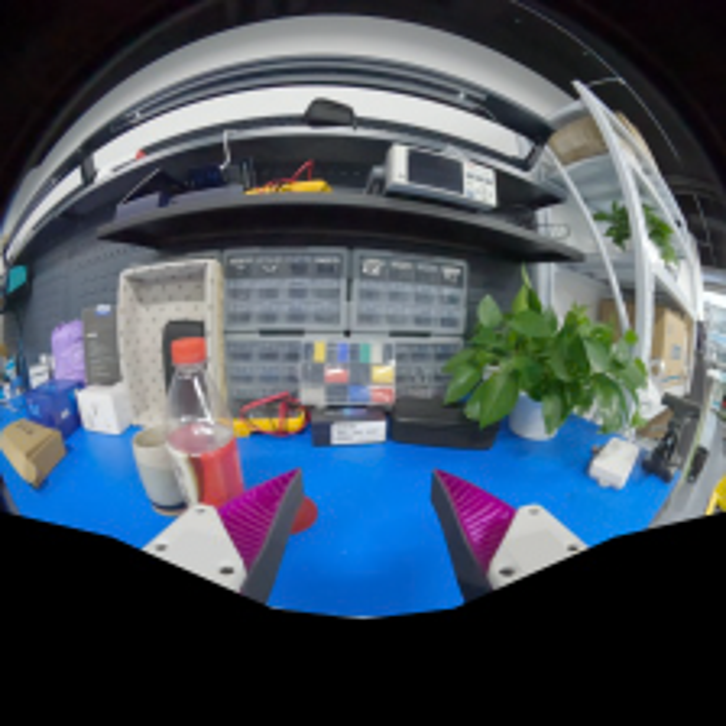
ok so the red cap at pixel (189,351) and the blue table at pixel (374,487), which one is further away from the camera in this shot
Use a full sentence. Looking at the red cap at pixel (189,351) and the blue table at pixel (374,487), the one further back is the blue table.
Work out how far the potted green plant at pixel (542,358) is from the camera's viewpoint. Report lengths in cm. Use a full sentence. The distance from the camera to the potted green plant at pixel (542,358) is 43.2 cm.
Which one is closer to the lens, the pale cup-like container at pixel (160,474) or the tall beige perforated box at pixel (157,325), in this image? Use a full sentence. Comparing how far the pale cup-like container at pixel (160,474) and the tall beige perforated box at pixel (157,325) are from the camera, the nearer is the pale cup-like container.
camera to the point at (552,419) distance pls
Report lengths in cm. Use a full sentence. Seen from the camera, the point at (552,419) lies at a depth of 36.4 cm.
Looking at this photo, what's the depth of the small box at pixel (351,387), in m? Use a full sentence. From the lens, the small box at pixel (351,387) is about 0.570 m away.
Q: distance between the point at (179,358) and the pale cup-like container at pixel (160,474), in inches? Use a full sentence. Between the point at (179,358) and the pale cup-like container at pixel (160,474), the distance is 7.3 in.
